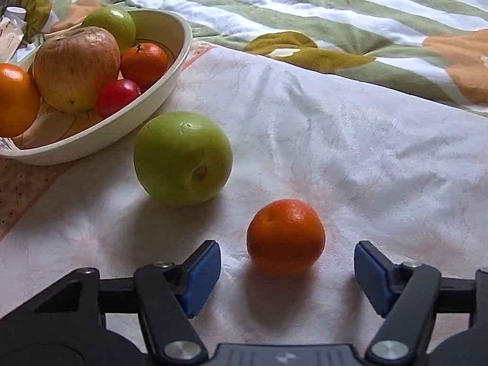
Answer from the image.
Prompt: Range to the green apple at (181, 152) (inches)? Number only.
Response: 6.6

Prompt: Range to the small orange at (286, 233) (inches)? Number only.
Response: 6.0

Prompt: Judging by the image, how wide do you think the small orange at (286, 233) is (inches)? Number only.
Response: 1.4

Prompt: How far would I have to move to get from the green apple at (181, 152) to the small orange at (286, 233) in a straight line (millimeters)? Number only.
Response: 64

